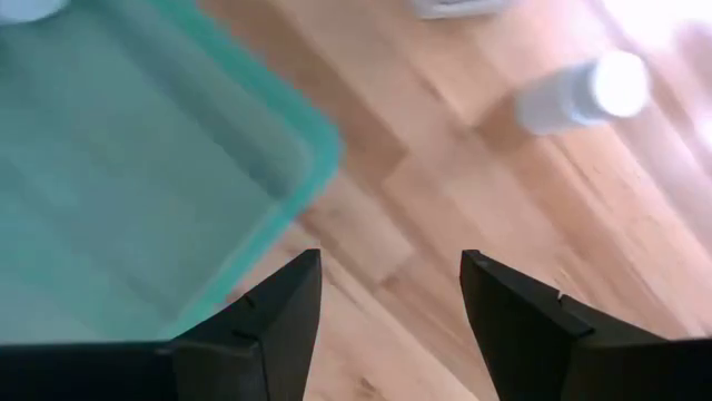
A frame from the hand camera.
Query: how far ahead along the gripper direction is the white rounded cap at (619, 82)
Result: 113 millimetres
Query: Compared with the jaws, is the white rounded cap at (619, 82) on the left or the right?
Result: right
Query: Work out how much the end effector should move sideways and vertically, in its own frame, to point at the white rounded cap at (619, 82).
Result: right 131 millimetres, then up 47 millimetres
